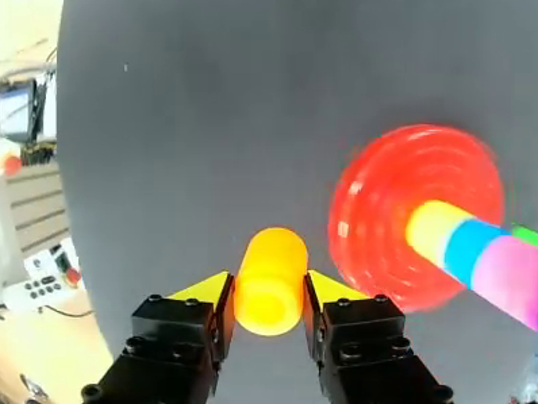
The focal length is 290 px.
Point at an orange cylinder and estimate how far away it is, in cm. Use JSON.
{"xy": [269, 283], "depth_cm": 10.6}
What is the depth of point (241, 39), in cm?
21.0
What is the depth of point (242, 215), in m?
0.23
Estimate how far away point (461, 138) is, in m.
0.20
